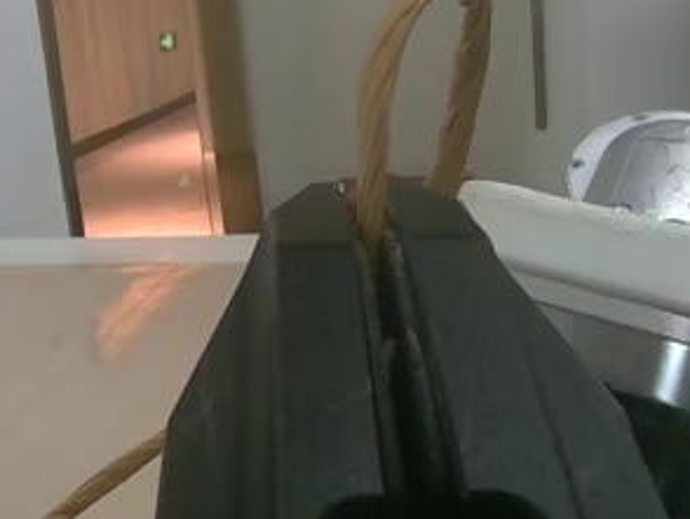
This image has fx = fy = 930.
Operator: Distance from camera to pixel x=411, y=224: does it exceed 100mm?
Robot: no
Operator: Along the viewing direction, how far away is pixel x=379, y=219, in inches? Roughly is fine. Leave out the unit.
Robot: 3
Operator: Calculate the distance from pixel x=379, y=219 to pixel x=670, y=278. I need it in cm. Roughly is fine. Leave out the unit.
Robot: 9
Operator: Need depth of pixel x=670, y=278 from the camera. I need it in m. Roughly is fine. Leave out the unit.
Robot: 0.16
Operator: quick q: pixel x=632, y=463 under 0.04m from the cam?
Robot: no
